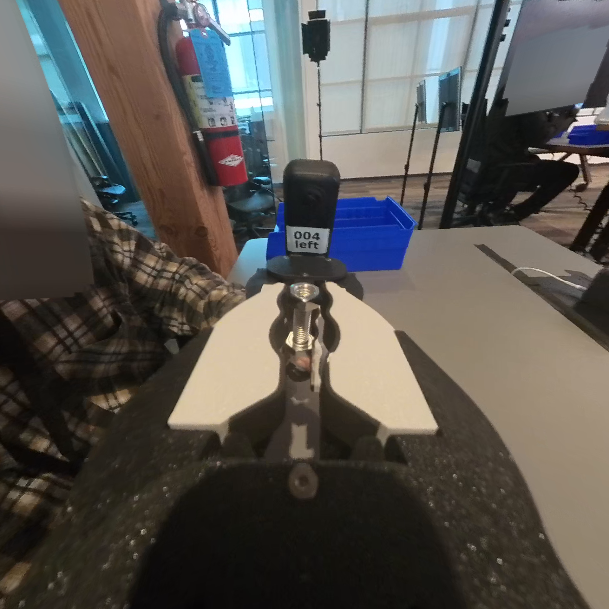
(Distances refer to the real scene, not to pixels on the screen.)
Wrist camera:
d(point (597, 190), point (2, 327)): 5.509m
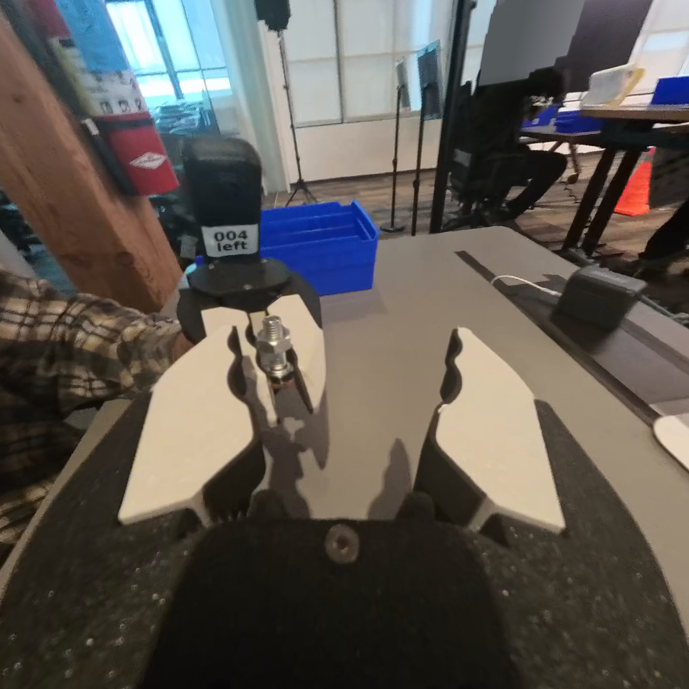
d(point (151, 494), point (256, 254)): 0.215m
